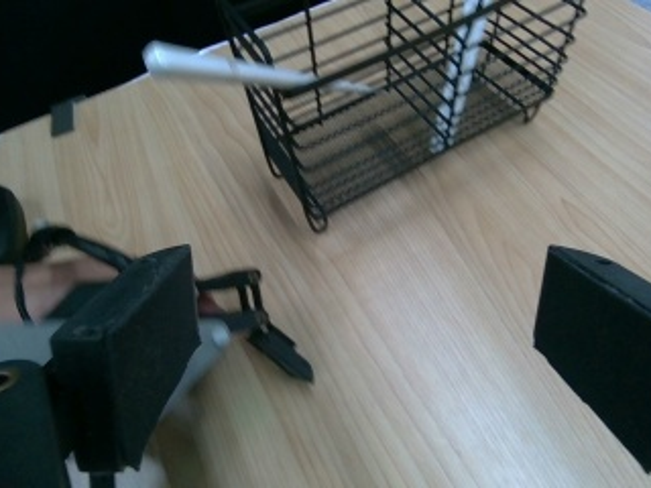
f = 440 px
In this image, the depth of point (245, 104) is roughly 0.40 m.
In this image, the depth of point (357, 379) is roughly 0.26 m.
In this image, the depth of point (230, 371) is roughly 0.27 m.
In this image, the depth of point (424, 247) is roughly 0.30 m.
In this image, the depth of point (464, 55) is roughly 0.27 m.
In this image, the depth of point (369, 326) is roughly 0.27 m.
The depth at point (178, 190) is 0.35 m.
distance from point (357, 379) to point (178, 190) is roughly 0.21 m
